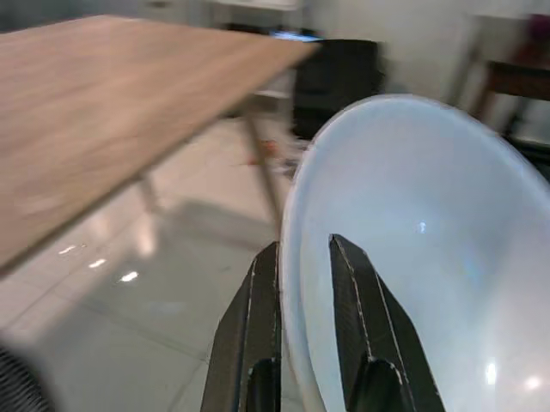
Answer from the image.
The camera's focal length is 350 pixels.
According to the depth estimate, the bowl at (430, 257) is 154 millimetres from the camera.
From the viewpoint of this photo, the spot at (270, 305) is 76 millimetres away.
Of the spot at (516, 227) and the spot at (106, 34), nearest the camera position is the spot at (516, 227).
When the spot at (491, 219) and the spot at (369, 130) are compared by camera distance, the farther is the spot at (491, 219).
